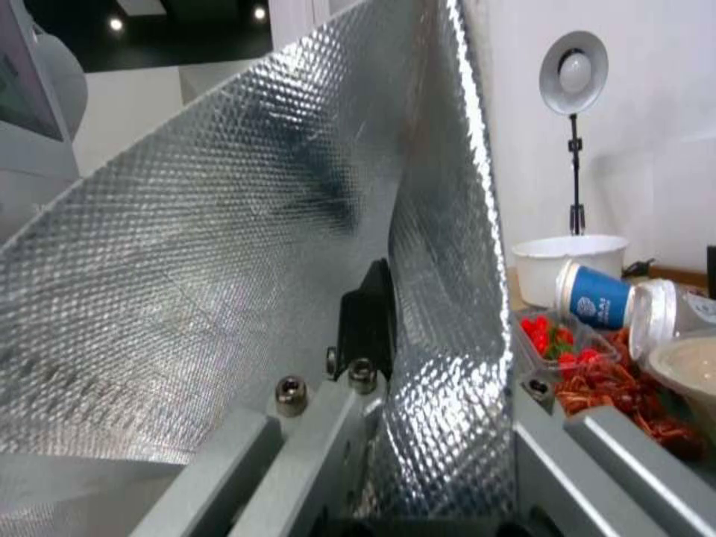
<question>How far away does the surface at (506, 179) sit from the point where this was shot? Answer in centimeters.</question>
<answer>140.4 cm, roughly.</answer>
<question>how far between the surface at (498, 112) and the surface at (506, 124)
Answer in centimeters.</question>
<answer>roughly 5.2 cm</answer>
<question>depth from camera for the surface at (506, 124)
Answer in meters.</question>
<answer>1.370 m, roughly.</answer>
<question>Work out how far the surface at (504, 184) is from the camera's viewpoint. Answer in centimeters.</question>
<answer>Looks like 142.1 cm.</answer>
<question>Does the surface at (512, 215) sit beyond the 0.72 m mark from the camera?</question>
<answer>yes</answer>
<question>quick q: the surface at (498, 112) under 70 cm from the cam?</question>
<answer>no</answer>
